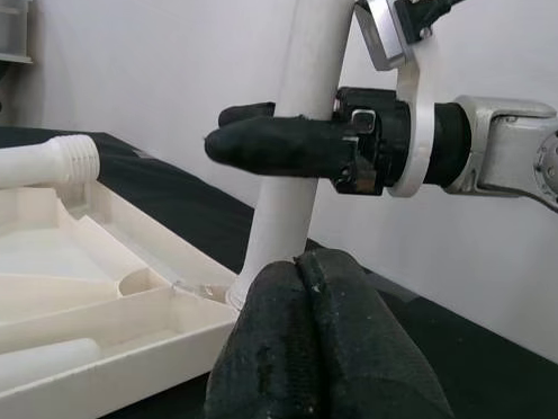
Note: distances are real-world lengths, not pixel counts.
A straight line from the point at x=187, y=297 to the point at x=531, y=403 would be 27.9 cm long.
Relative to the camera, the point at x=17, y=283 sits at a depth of 29.1 cm.
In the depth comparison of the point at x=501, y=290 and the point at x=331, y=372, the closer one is the point at x=331, y=372.
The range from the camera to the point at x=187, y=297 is 32.0 cm.
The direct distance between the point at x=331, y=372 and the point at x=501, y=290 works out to 43.2 cm.
